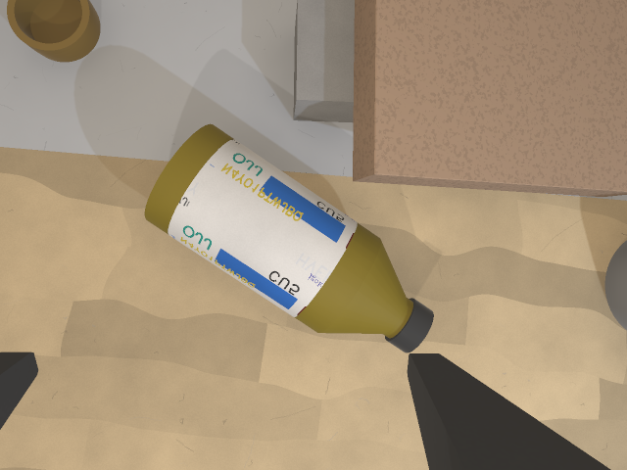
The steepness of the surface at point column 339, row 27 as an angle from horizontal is 0 degrees.
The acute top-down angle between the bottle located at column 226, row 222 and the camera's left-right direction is 34 degrees.
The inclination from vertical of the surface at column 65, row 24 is 90 degrees.
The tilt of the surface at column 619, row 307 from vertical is 6 degrees.
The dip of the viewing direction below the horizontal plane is 85 degrees.
